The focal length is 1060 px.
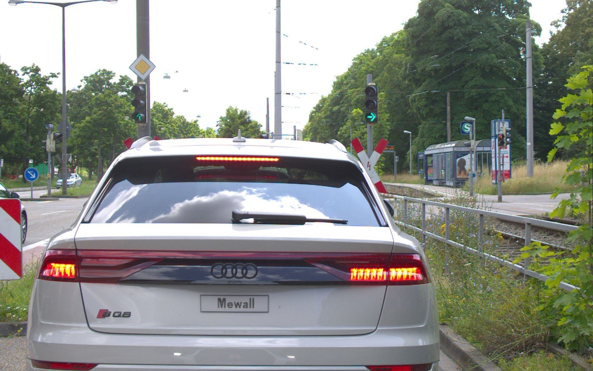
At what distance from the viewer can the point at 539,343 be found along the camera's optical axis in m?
7.75

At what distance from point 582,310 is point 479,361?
90 cm

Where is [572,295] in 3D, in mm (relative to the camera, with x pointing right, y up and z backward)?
(2083, -848, -7946)

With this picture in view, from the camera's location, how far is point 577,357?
7.34m

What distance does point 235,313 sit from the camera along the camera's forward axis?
4.51m

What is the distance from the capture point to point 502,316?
802cm

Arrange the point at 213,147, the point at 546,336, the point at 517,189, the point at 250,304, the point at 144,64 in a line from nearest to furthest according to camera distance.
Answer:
1. the point at 250,304
2. the point at 213,147
3. the point at 546,336
4. the point at 144,64
5. the point at 517,189

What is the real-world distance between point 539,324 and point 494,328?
1.17 feet

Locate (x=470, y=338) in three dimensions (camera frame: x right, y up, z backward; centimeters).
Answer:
(132, -116, -794)

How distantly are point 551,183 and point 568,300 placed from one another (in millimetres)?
44646

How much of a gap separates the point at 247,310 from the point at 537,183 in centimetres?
4873

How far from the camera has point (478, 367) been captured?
25.7 feet

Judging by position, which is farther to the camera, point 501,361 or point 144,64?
point 144,64

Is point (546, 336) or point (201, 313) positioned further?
point (546, 336)

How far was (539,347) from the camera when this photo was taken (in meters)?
7.81

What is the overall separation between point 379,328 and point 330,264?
34 centimetres

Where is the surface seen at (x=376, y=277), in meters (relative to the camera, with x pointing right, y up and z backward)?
(0.36, -0.43, -4.73)

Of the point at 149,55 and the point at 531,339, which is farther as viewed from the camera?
the point at 149,55

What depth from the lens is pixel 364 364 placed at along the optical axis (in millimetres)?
4484

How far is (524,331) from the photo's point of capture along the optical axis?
306 inches

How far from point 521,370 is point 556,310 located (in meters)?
0.86

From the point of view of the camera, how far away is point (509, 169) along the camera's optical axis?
178 feet

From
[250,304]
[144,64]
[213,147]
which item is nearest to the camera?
[250,304]
